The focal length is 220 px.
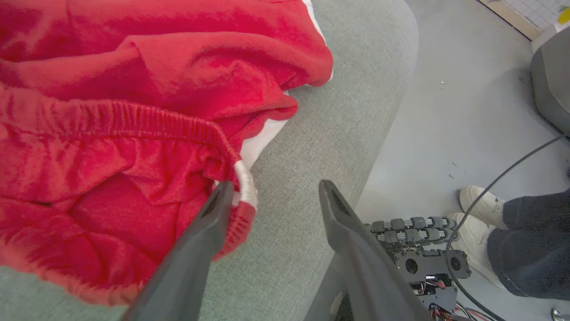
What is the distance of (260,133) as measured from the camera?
15.7 centimetres

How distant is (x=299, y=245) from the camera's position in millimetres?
150

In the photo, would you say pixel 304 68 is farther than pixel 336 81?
No

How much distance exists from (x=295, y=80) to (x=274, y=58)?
28 mm

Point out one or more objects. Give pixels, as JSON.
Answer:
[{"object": "floor", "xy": [467, 89]}]

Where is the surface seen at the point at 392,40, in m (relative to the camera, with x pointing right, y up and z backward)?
(0.134, 0.141, -0.269)

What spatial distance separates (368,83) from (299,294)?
0.657 ft

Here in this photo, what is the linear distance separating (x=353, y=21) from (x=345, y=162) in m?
0.174

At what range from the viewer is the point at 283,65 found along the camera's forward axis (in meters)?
0.152

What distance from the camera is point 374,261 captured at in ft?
0.208

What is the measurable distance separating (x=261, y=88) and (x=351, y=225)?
10.3cm

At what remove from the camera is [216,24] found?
141mm

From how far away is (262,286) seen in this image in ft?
0.434

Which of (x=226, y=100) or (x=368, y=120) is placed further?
(x=368, y=120)

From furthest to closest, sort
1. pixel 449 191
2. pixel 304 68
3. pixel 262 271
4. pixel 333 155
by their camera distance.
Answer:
pixel 449 191
pixel 333 155
pixel 304 68
pixel 262 271

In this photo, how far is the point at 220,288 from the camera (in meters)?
0.122

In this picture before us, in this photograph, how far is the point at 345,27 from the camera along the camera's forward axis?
0.241 metres

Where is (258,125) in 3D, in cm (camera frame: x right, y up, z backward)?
(-1.7, 2.0, -15.2)
